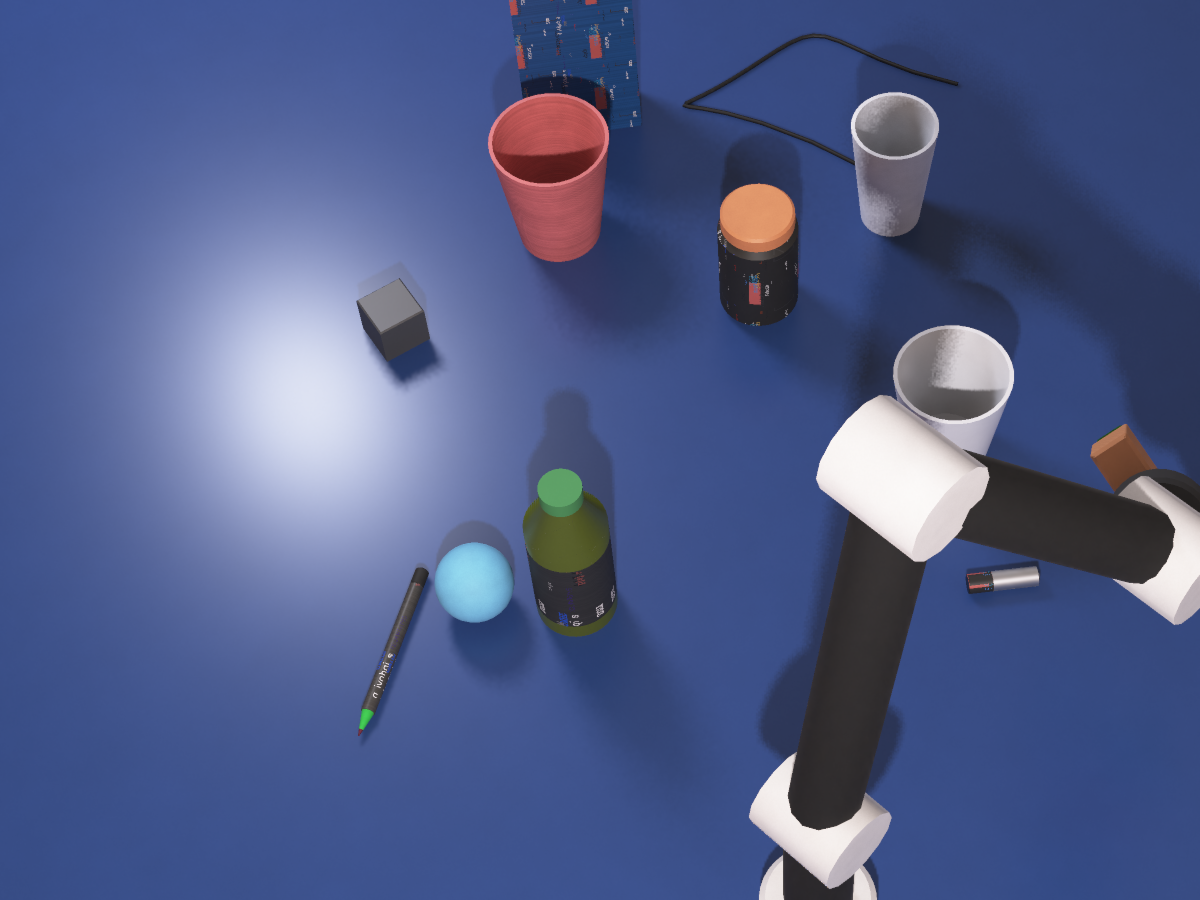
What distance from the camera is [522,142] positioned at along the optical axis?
6.095 ft

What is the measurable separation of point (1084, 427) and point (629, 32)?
0.464m

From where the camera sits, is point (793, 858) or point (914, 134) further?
point (914, 134)

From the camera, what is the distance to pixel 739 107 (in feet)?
6.424

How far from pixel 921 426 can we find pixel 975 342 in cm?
54.8

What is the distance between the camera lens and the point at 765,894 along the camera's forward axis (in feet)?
5.089

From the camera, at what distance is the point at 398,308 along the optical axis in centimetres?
182.2

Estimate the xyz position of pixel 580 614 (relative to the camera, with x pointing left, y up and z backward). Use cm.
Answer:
(1.4, -11.5, -167.6)

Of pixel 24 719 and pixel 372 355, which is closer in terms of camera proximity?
pixel 24 719

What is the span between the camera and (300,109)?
6.524 ft

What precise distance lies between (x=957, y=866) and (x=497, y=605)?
0.364 m

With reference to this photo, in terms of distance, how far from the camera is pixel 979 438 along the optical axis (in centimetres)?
169.8

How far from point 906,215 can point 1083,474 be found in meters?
0.254

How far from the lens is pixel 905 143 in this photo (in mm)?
1852

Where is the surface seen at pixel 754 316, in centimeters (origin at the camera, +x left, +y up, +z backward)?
(-11.8, 10.2, -182.1)

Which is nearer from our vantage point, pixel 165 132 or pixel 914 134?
pixel 914 134

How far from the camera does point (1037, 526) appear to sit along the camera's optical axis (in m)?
1.233
